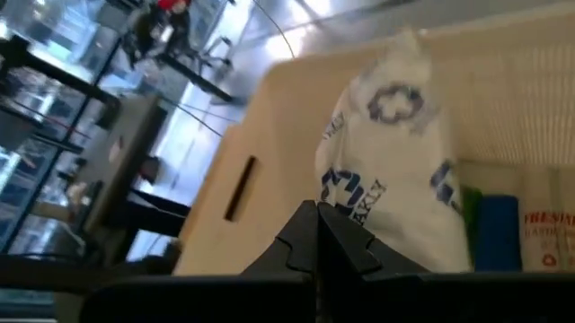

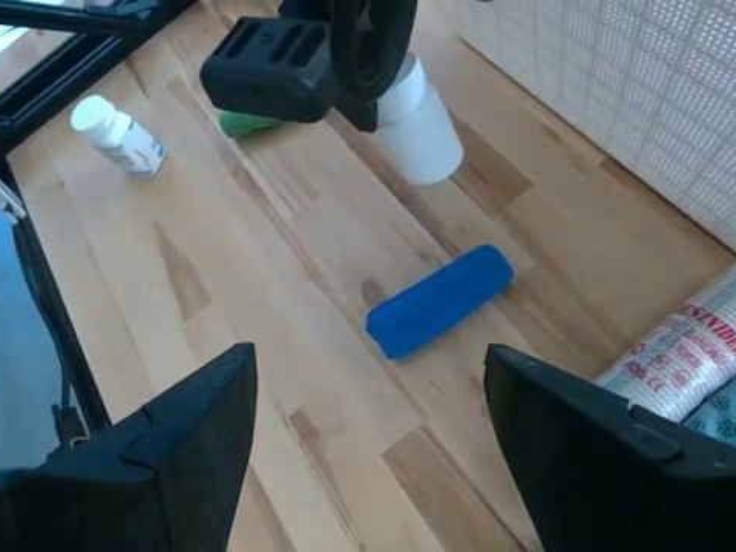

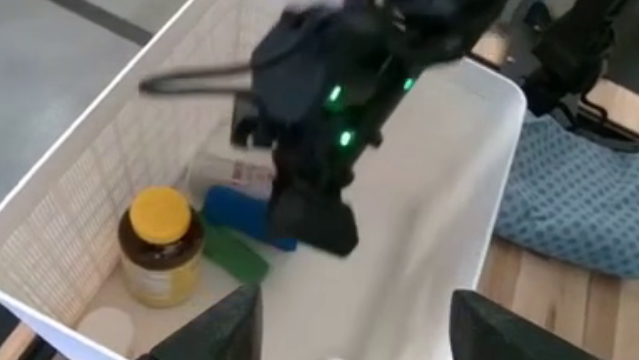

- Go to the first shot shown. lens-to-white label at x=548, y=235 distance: 26 cm.
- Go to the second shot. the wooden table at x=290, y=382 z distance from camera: 39 cm.
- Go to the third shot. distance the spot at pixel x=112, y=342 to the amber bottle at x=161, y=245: 9 cm.
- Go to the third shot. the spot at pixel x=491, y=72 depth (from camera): 49 cm.
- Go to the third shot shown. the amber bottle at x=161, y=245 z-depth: 44 cm.
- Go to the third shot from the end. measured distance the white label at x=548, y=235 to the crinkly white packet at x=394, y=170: 24 cm.
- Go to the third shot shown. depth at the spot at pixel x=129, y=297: 52 cm.
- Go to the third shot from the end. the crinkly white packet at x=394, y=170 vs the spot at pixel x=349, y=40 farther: The spot at pixel x=349, y=40.
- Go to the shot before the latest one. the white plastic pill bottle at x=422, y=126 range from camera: 28 cm.
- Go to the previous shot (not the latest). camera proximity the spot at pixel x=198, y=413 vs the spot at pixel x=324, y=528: The spot at pixel x=198, y=413.
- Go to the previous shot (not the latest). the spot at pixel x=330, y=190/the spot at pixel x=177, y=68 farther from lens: The spot at pixel x=177, y=68.
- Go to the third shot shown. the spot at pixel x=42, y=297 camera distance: 41 cm.
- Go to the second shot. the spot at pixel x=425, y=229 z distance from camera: 41 cm.
